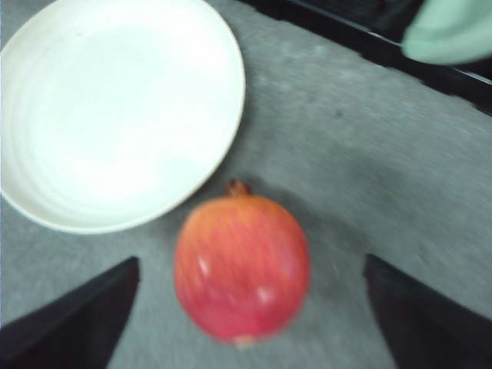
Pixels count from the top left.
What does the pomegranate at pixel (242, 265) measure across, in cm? 7.3 cm
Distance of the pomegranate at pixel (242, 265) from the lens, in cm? 16.3 cm
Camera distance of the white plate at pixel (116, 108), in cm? 27.4 cm
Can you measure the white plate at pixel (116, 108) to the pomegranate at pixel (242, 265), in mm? 180 mm
